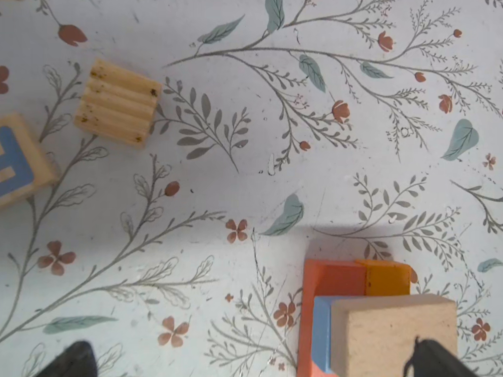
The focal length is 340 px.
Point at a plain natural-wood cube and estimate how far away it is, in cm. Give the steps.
Location: (118, 100)
Endpoints: (107, 137), (130, 71)
Size in the image = √((130 - 107)² + (137 - 71)²) = 70 px
Physical size ≈ 2.9 cm
Depth = focal length × physical size / size in the image = 340 × 2.9 / 70 = 14.1 cm
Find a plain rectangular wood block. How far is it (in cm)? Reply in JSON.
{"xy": [378, 326], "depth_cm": 14.3}
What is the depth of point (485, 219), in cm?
22.4
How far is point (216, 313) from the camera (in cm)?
17.0
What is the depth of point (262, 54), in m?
0.186
